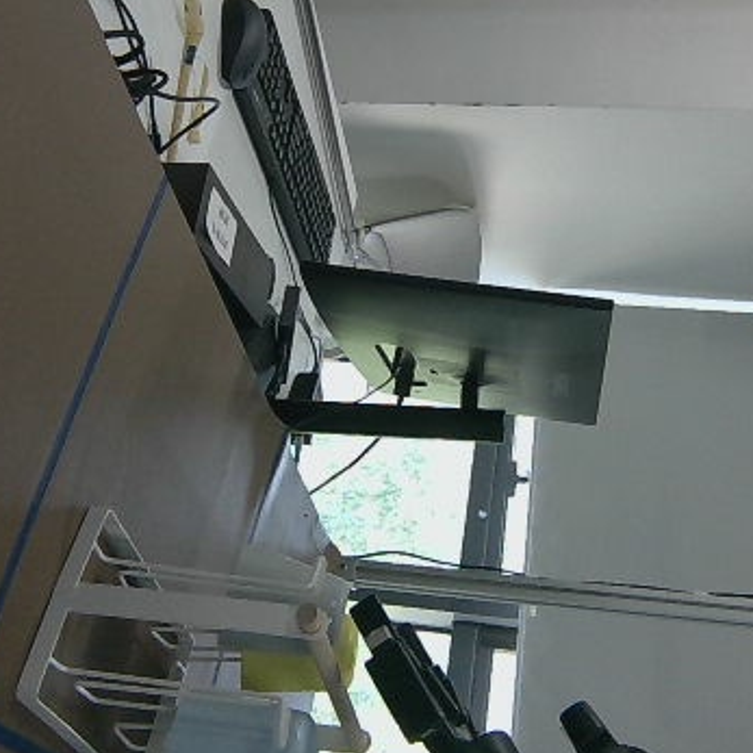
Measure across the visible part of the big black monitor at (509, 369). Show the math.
Physical size ≈ 31.2 cm
Edge pixels: (342, 348), (602, 381)
Size in pixels = √((602 − 342)² + (381 − 348)²) = 262 px
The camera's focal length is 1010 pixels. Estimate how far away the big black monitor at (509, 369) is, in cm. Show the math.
Distance = focal length × physical size / size in pixels = 1010 × 31.2 / 262 = 120.3 cm
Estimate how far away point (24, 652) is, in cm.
61.4
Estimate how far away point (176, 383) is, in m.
0.817
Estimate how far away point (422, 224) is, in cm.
250.4
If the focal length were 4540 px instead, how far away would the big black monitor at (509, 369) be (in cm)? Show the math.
Distance = focal length × physical size / size in pixels = 4540 × 31.2 / 262 = 540.6 cm
